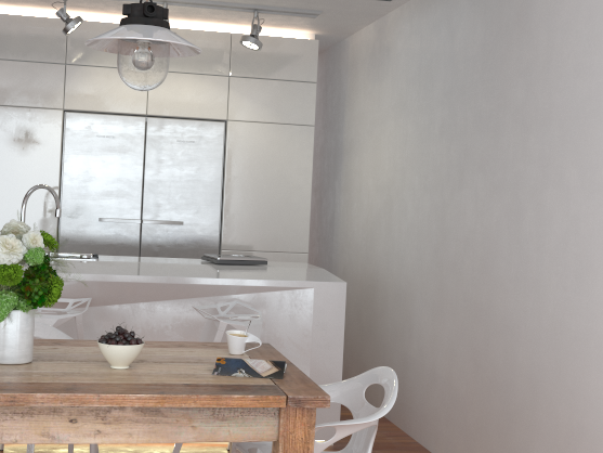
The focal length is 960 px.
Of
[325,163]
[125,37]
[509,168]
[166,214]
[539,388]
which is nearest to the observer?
[125,37]

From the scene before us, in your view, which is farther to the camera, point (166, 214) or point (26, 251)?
point (166, 214)

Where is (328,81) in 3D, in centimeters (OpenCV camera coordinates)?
(21, -115, 760)

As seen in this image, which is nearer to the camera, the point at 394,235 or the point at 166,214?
the point at 394,235

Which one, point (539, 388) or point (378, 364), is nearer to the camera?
point (539, 388)

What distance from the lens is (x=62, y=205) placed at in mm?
6526

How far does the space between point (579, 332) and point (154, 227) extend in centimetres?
370

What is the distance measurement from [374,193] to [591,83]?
9.02 ft

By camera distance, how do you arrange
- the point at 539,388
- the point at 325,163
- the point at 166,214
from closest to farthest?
the point at 539,388 → the point at 166,214 → the point at 325,163

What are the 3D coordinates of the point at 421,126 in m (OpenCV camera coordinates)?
(0.68, -0.57, 5.42)

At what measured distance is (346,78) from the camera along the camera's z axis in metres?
7.05

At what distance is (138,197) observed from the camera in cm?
664

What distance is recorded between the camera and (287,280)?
493cm

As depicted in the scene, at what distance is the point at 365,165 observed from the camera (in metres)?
6.49

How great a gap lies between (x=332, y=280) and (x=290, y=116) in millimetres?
2110

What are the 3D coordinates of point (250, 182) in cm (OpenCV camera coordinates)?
(-36, -31, 680)

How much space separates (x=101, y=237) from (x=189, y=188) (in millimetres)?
703

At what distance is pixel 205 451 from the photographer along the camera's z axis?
4851mm

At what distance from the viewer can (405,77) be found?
574 centimetres

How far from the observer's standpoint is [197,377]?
2891 mm

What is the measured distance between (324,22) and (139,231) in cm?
192

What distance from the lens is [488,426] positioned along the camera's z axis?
173 inches

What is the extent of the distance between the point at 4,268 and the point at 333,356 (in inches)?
94.9
